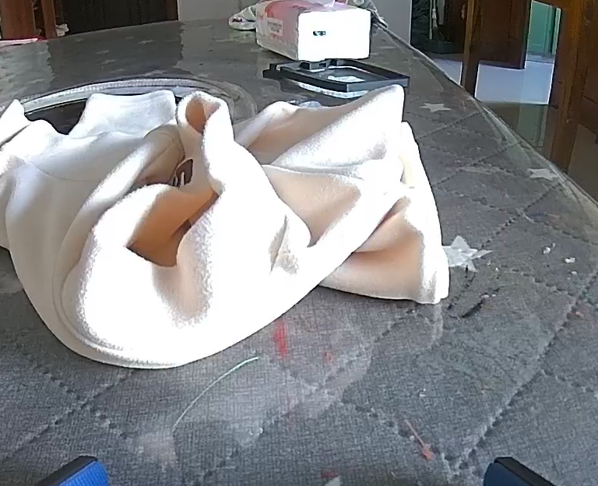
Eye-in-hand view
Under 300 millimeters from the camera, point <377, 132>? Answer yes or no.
yes
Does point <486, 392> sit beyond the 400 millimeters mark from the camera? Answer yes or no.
no
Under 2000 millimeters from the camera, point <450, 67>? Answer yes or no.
no
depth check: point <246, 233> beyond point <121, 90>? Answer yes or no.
no
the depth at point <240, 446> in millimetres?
~163 millimeters
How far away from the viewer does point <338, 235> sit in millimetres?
~200 millimeters
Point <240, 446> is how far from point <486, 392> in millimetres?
~83 millimeters
